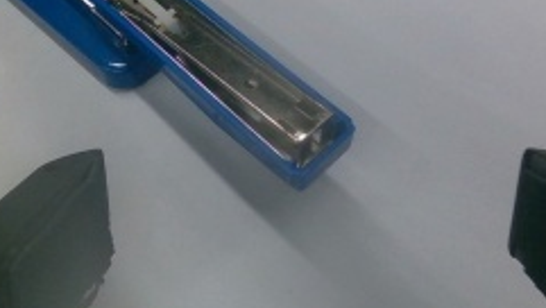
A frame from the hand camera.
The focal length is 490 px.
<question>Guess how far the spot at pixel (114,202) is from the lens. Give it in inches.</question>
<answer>Close to 6.6 in.</answer>
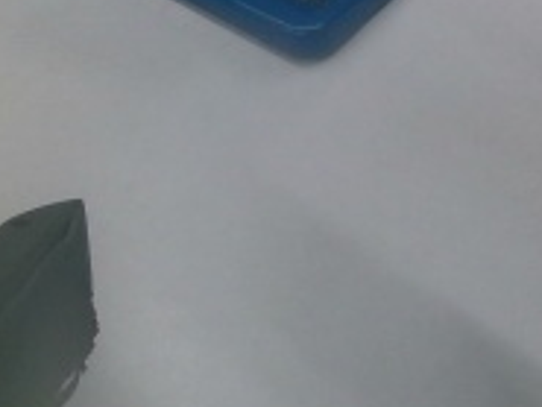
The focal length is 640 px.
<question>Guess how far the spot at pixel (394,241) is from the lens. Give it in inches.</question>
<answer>Close to 5.9 in.</answer>
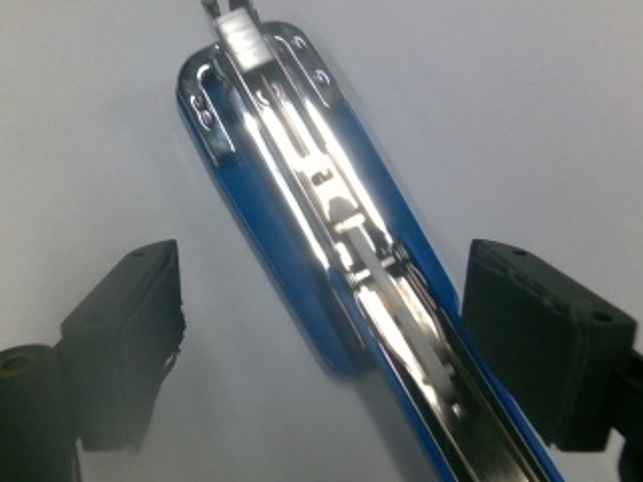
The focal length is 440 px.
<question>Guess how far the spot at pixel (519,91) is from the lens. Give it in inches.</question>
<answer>Close to 6.8 in.</answer>
